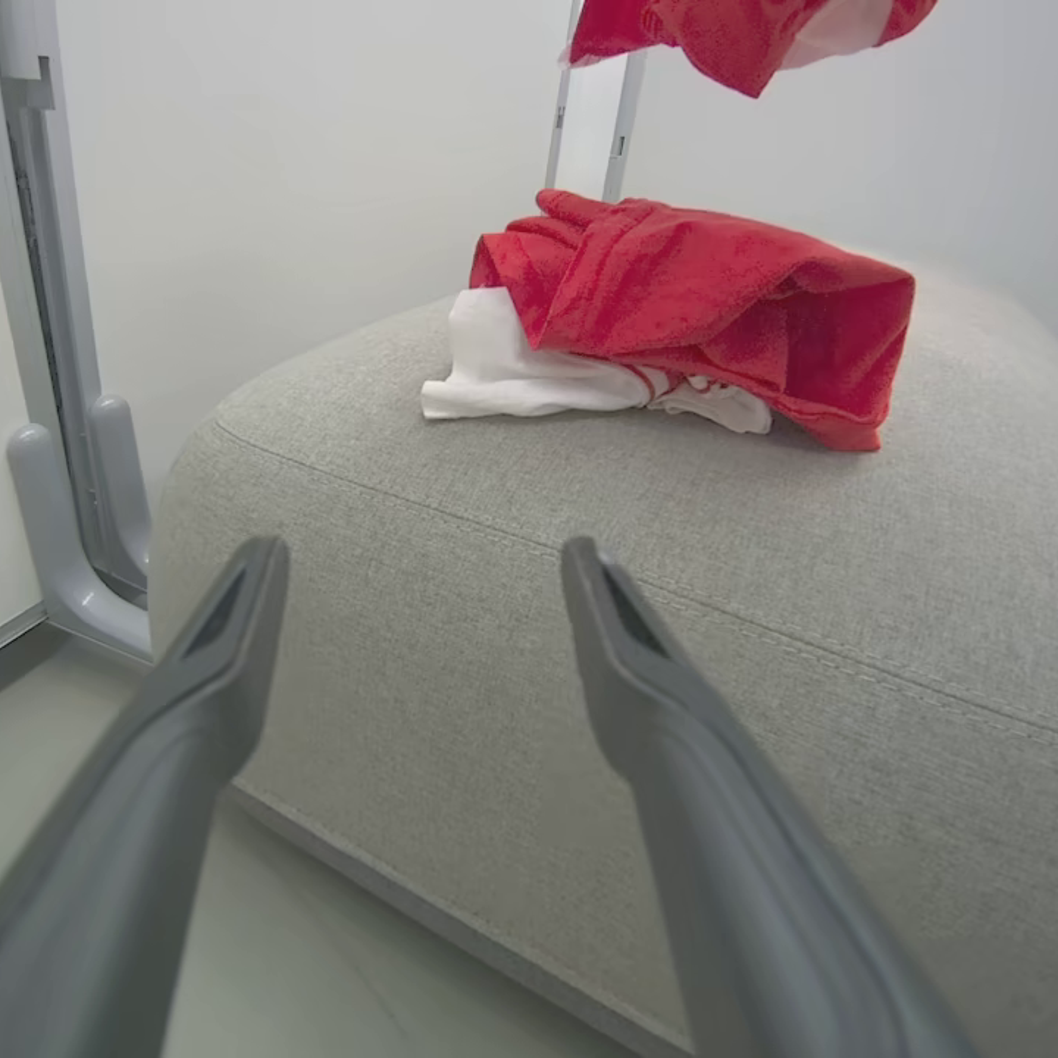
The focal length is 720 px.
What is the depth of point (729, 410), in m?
0.335
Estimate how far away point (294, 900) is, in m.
0.495
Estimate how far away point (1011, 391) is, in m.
0.418
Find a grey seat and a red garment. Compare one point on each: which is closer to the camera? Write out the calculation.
Grey seat: pixel (967, 619), depth ≈ 25.4 cm
Red garment: pixel (692, 291), depth ≈ 30.0 cm
Depths: 25.4 < 30.0
Closer to the camera: grey seat
